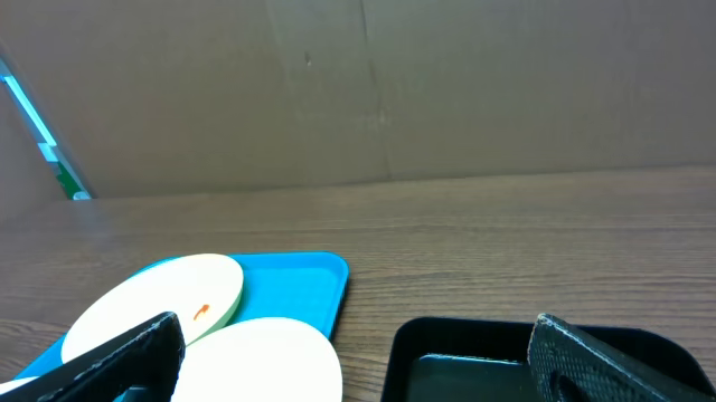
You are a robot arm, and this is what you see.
How far away does the spot at [26, 356] sit from the point where this was shot? Roughly is fine. Don't use digits.
=> thirty-nine centimetres
How far away does the spot at [421, 238] sit from the point where this was shot? Roughly is fine. Don't use digits.
=> forty-seven centimetres
How far away does the spot at [531, 134] sit from the point where this was shot? Roughly is fine. Don't use digits.
=> fifty-five centimetres
How far away does the spot at [586, 285] sit from the point where this was shot? Roughly is fine. Don't use digits.
=> thirty-four centimetres
